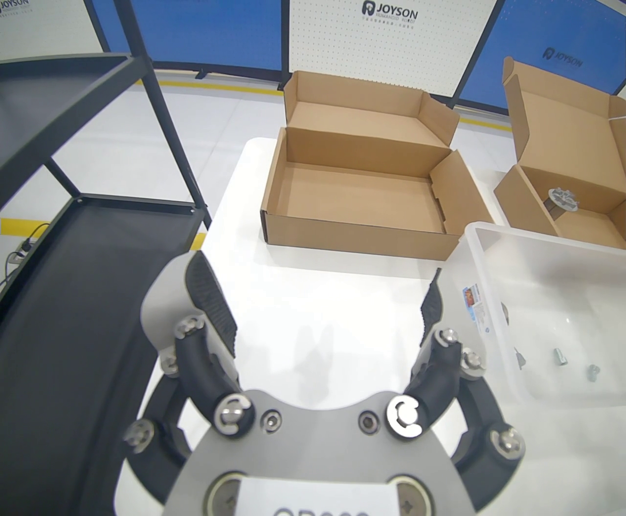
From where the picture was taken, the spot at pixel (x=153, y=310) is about 8.2 centimeters away.
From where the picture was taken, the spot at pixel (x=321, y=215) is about 38.5 centimeters away.
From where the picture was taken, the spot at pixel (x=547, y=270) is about 31.8 centimeters away.
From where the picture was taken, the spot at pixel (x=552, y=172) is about 42.6 centimeters away.
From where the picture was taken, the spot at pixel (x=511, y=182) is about 41.3 centimeters away.
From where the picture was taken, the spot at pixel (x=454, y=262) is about 29.4 centimeters away.
